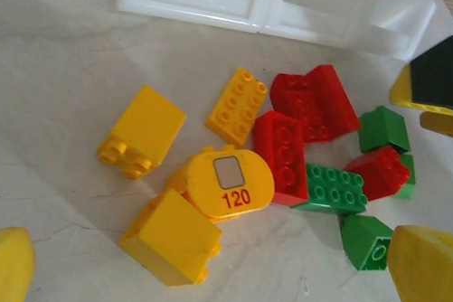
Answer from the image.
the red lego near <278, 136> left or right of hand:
right
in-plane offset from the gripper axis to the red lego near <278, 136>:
right 2.0 inches, down 2.3 inches
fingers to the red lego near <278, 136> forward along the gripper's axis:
6.3 inches
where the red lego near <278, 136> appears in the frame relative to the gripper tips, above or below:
above
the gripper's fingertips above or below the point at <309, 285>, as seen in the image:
above
